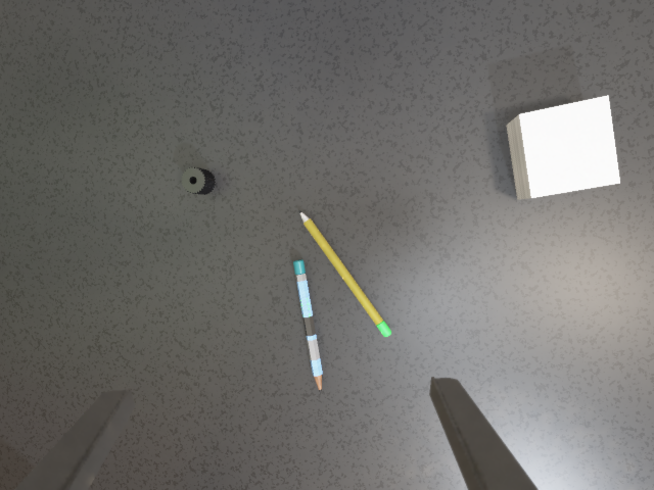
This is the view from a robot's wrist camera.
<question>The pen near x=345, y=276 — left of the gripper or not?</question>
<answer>Nope</answer>
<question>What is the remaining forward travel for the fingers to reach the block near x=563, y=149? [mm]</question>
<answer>175 mm</answer>
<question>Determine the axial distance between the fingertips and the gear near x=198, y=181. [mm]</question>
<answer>248 mm</answer>
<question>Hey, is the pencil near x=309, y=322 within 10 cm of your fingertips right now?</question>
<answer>Nope</answer>
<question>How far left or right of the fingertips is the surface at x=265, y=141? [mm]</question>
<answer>Left 31 mm</answer>
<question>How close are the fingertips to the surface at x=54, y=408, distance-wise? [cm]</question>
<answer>43 cm</answer>
